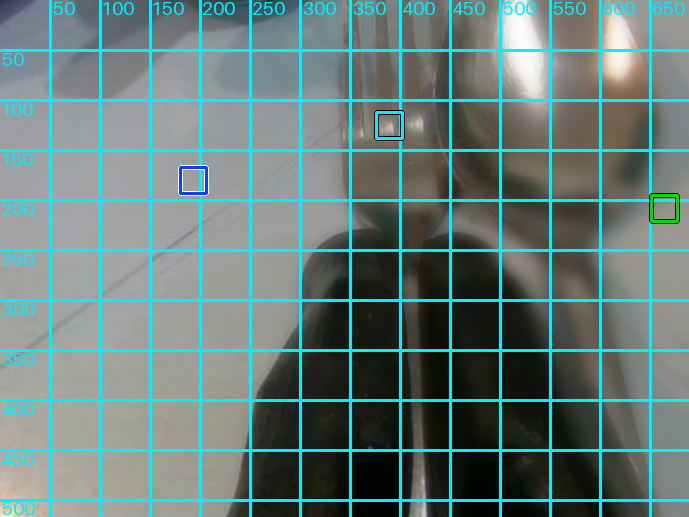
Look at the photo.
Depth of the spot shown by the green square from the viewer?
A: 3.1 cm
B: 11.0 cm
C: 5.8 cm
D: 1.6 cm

B

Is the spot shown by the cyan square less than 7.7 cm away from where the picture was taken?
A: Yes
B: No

B

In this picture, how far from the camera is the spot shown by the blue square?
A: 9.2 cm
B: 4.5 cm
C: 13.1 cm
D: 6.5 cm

C

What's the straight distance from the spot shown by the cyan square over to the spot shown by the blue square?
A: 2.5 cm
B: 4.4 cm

B

